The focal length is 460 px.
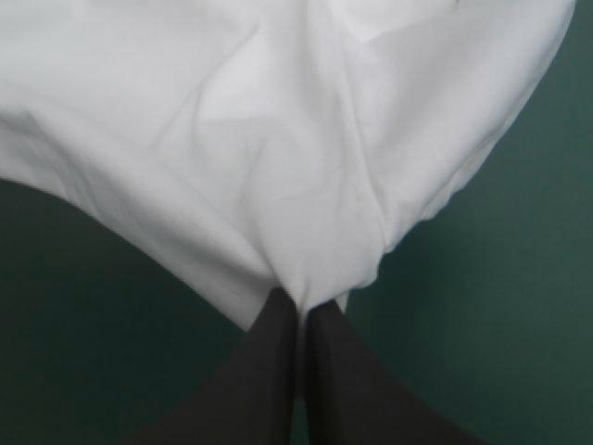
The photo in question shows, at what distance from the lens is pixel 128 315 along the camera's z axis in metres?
0.251

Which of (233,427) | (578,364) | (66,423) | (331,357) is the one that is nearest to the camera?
(233,427)

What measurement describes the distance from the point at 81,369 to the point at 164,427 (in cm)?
23.1

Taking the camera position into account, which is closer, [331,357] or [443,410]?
[331,357]

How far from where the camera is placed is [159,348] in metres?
0.248

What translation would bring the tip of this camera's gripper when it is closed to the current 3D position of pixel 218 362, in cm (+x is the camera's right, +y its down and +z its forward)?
(-4.2, 5.2, 11.9)

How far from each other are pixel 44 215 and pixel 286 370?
0.752 ft

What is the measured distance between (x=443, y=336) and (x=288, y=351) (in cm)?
15.4

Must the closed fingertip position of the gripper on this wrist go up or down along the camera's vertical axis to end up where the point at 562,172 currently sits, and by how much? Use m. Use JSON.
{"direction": "up", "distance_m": 0.045}

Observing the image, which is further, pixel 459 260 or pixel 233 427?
pixel 459 260

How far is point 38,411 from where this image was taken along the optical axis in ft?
0.871

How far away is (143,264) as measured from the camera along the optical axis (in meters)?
0.249

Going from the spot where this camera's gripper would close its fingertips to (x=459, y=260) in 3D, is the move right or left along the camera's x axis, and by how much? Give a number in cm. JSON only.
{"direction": "right", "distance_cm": 7.6}

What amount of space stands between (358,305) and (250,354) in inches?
5.83

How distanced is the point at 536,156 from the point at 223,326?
0.567 feet

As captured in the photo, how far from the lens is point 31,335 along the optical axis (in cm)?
26.4

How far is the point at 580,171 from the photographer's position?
206 mm

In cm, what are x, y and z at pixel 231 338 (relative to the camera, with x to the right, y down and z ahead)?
(-3.4, 7.2, 24.0)

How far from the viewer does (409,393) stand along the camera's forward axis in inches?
2.93

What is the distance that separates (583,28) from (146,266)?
24.1 cm

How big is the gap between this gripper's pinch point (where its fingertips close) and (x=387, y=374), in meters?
0.044

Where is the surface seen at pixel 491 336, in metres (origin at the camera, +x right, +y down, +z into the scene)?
(0.091, 0.063, 0.214)

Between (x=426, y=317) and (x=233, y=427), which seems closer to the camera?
(x=233, y=427)

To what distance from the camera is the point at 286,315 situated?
0.331 feet

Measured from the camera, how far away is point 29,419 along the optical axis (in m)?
0.267

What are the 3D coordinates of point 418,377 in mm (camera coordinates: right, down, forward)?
(59, 85, 221)

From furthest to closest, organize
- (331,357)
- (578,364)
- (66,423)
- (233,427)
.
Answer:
1. (66,423)
2. (578,364)
3. (331,357)
4. (233,427)
